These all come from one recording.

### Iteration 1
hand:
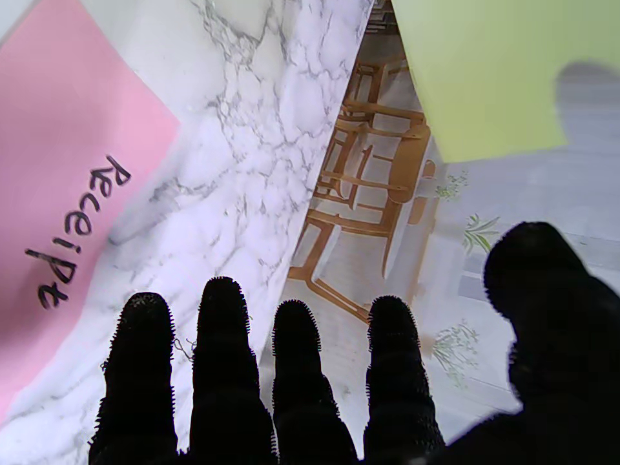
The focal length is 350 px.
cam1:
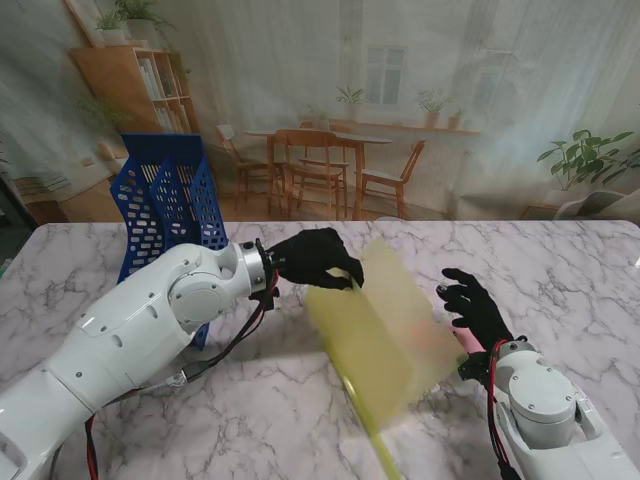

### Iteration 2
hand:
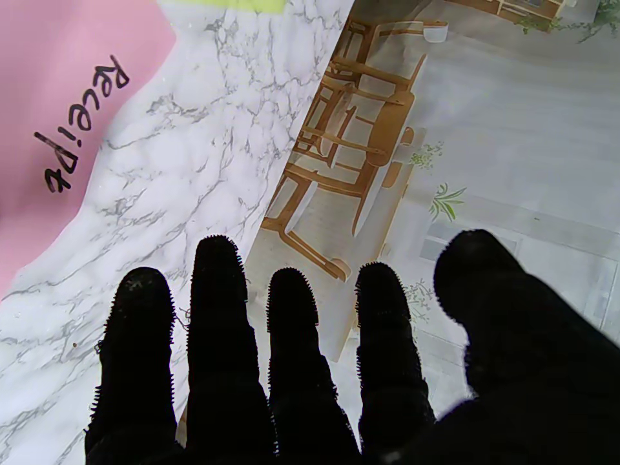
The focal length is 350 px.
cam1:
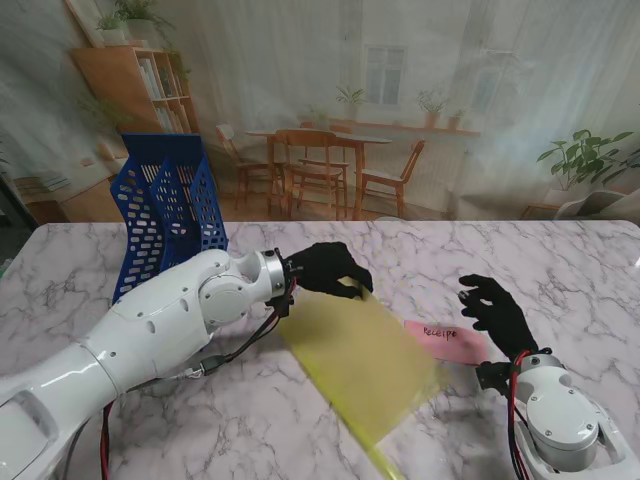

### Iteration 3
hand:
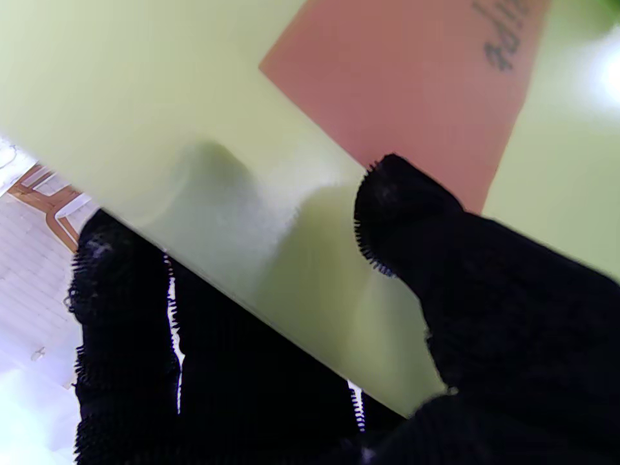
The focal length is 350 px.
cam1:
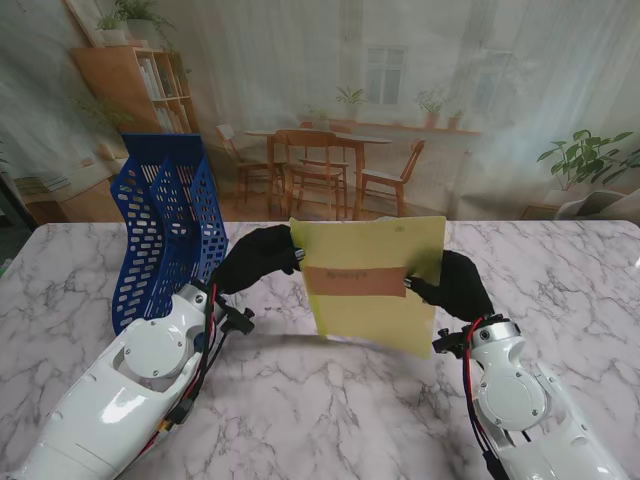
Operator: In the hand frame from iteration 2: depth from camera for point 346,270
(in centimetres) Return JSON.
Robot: {"estimate_cm": 66.2}
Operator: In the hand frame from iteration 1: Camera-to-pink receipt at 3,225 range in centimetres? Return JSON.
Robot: {"estimate_cm": 12.4}
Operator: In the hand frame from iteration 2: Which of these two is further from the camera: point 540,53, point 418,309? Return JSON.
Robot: {"estimate": "point 540,53"}
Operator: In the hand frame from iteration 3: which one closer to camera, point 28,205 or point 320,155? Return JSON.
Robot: {"estimate": "point 320,155"}
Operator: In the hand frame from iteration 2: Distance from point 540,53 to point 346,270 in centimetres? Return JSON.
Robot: {"estimate_cm": 60.4}
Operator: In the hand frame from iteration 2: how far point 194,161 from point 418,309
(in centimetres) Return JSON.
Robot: {"estimate_cm": 47.7}
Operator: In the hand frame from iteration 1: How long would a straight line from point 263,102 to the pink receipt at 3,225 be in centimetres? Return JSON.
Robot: {"estimate_cm": 20.3}
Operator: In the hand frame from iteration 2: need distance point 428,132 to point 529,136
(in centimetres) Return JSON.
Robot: {"estimate_cm": 18.7}
